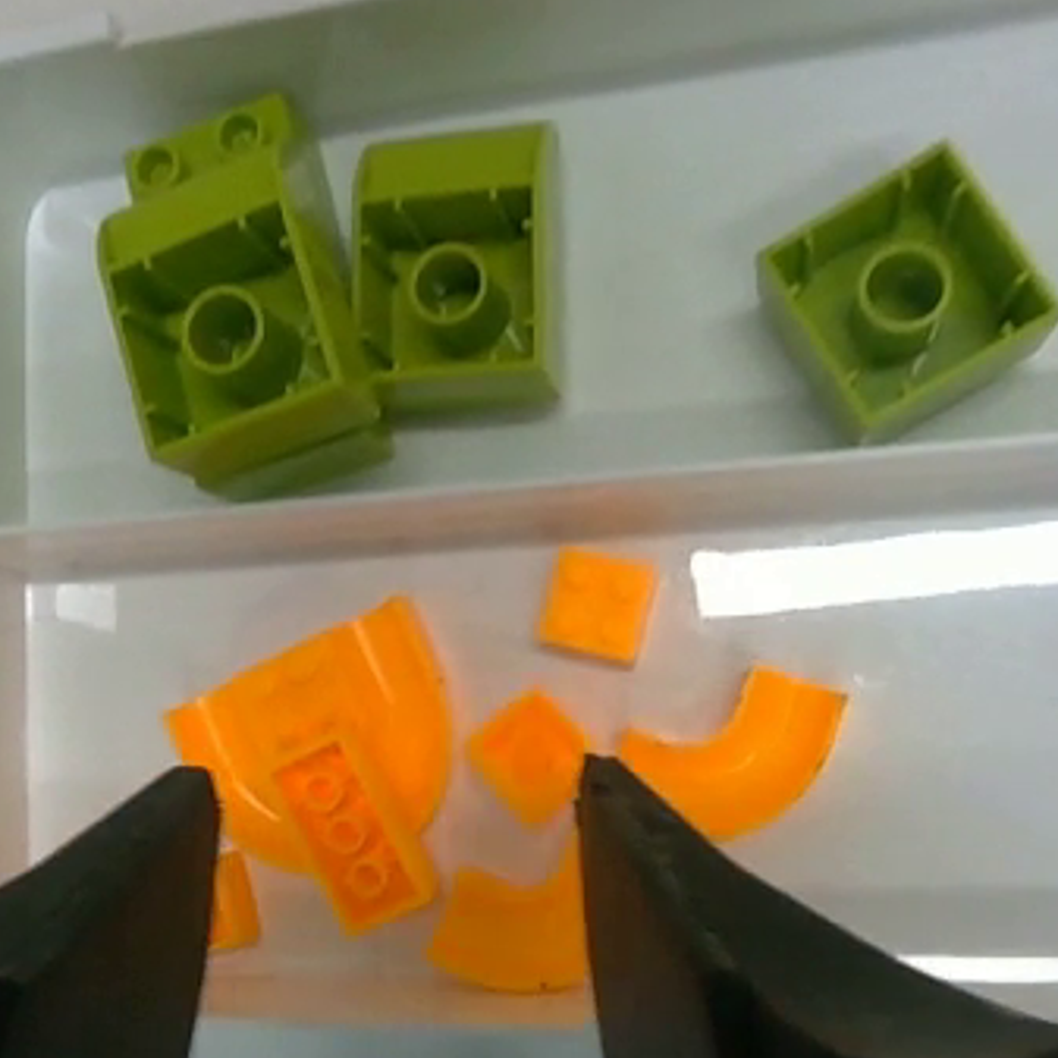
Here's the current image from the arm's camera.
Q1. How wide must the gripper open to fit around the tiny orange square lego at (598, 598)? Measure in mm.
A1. 17

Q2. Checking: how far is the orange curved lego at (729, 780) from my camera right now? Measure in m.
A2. 0.196

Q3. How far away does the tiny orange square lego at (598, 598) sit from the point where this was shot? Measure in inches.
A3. 7.9

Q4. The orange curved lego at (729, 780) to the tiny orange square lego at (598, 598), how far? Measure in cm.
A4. 3.6

